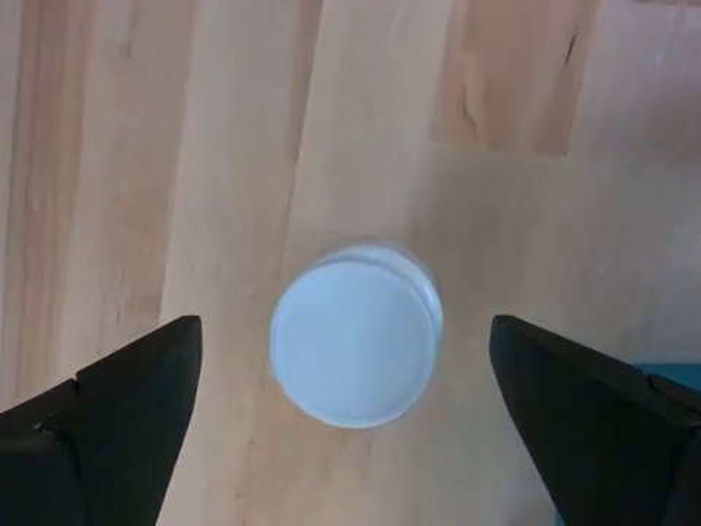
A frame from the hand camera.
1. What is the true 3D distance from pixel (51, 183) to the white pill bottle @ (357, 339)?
About 159mm
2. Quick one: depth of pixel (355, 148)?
About 166mm
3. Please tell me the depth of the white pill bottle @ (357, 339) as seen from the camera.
About 99mm
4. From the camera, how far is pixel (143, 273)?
About 182mm
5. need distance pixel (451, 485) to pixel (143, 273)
About 139mm
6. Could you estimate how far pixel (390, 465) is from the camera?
About 173mm
